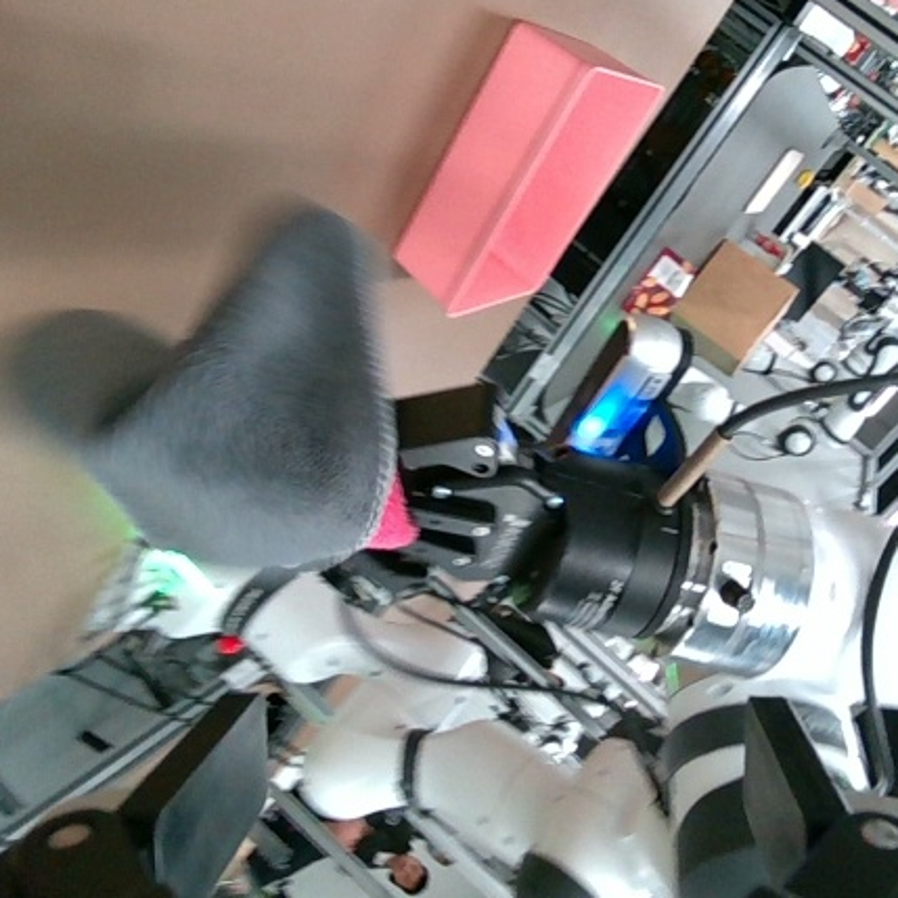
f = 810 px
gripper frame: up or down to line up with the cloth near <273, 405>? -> up
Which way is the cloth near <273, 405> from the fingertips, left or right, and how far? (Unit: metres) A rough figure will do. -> 0.12 metres to the left
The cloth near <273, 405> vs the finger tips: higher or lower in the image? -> higher
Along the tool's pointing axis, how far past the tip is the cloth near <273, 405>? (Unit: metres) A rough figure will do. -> approx. 0.19 metres
